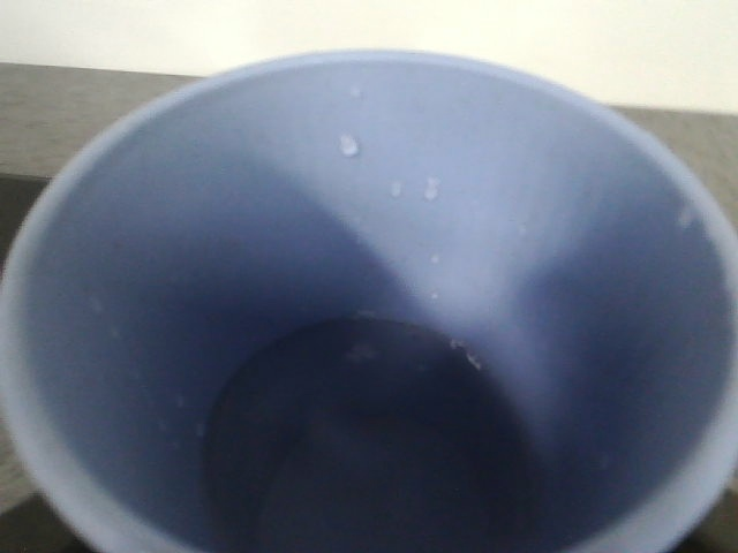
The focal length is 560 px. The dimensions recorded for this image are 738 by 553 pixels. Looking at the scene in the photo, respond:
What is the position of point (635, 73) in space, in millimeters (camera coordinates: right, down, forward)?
(138, -101, 299)

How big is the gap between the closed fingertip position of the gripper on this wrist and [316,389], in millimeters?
20

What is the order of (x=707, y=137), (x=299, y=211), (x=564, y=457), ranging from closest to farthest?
(x=564, y=457), (x=299, y=211), (x=707, y=137)

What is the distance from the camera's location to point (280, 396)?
0.129 m

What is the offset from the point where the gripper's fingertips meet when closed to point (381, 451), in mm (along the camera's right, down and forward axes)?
(1, 11, 13)

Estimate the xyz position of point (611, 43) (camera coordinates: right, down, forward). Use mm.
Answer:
(121, -112, 289)

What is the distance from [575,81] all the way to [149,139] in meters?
0.273

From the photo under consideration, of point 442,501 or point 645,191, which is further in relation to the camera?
point 442,501

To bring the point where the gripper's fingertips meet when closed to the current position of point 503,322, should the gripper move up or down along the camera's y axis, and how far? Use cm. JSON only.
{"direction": "up", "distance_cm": 2.0}

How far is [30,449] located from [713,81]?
0.339 m

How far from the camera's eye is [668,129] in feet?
1.004

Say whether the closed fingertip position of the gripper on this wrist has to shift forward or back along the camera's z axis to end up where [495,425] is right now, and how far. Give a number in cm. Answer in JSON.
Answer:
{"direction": "back", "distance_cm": 2.5}

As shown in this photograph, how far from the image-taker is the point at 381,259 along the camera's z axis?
0.119 metres

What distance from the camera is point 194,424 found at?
0.358 ft

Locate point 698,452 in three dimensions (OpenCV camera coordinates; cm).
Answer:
(3.7, 2.1, 6.5)

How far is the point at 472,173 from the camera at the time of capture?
101mm

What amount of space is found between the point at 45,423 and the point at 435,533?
80 millimetres

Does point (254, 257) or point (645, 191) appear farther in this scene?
point (254, 257)

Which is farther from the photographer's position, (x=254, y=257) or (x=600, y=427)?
(x=254, y=257)

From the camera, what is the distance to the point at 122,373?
0.091 metres

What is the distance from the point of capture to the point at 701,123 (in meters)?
0.309

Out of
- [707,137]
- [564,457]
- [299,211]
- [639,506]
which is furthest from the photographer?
[707,137]

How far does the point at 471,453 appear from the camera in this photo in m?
0.113

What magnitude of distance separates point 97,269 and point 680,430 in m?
0.086

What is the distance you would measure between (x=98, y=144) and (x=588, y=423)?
0.289ft

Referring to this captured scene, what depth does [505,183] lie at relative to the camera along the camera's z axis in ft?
0.324

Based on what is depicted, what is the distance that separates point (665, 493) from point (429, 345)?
0.070 m
